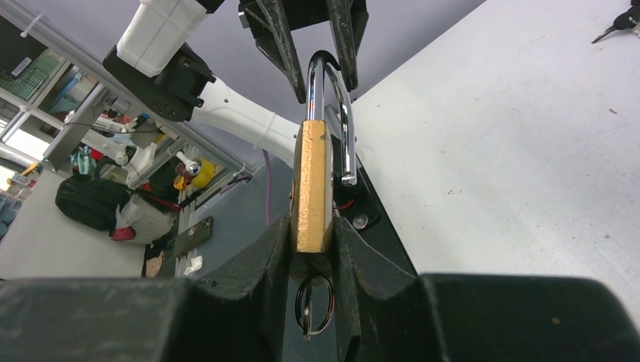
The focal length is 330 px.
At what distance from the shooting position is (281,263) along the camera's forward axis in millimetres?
112

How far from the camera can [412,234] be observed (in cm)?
53.4

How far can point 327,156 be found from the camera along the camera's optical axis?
123 mm

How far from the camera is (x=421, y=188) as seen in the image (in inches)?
22.29

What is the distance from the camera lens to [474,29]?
68.3cm

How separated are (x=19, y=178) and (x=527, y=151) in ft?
9.721

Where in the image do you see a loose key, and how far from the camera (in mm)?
(617,24), 487 mm

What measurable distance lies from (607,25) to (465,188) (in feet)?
1.116

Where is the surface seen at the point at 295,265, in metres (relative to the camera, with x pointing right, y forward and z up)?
(-0.008, 0.116, -0.030)

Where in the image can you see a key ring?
[313, 302]

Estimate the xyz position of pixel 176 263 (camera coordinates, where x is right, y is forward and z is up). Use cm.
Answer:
(-39.4, 91.3, -23.2)

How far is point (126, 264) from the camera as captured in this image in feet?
8.042

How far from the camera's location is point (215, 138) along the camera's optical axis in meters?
0.831

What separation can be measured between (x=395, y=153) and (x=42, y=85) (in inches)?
105.62

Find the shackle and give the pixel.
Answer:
[331,98]

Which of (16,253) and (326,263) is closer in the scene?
(326,263)

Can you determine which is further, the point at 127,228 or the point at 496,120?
the point at 127,228

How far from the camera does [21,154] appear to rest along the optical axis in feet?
7.568

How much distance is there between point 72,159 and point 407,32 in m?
2.589

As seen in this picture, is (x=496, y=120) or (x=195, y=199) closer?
(x=496, y=120)
